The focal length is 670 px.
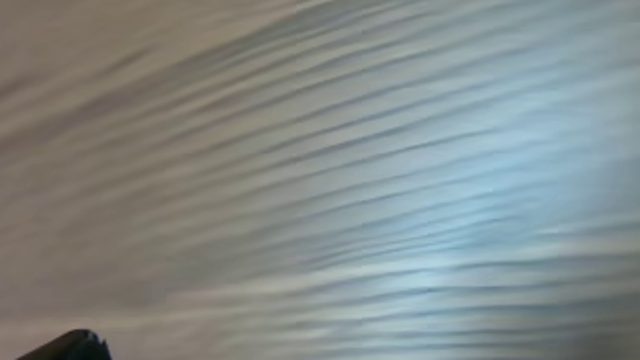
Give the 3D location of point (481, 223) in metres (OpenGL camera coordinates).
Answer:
(0.069, -0.019, -0.276)

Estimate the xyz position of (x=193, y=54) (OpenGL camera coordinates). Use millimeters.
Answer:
(-59, 61, -327)

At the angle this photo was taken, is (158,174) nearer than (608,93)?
No

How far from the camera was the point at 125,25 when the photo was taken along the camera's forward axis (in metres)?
0.340

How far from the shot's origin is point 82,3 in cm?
35.0

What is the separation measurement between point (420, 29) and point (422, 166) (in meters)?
0.062

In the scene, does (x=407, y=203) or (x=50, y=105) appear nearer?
(x=407, y=203)

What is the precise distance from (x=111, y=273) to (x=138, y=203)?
0.034 meters

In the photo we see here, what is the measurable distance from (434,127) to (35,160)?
0.656ft

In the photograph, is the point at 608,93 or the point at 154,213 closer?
the point at 608,93

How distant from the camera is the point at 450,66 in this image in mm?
285

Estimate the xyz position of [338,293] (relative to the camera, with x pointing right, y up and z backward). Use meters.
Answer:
(0.009, -0.049, -0.295)

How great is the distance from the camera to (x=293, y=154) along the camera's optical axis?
306mm

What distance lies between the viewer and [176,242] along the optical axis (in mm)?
323

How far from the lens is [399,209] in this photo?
0.946 ft

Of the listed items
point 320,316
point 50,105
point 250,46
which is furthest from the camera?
point 50,105

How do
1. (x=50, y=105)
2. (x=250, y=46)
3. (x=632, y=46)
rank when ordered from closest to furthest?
1. (x=632, y=46)
2. (x=250, y=46)
3. (x=50, y=105)

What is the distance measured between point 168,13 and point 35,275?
0.141 m

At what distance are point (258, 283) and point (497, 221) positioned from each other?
0.110m

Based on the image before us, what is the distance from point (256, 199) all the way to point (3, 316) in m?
0.140

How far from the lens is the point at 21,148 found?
1.163 ft

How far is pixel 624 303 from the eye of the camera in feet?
0.836

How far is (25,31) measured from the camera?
36.0 cm
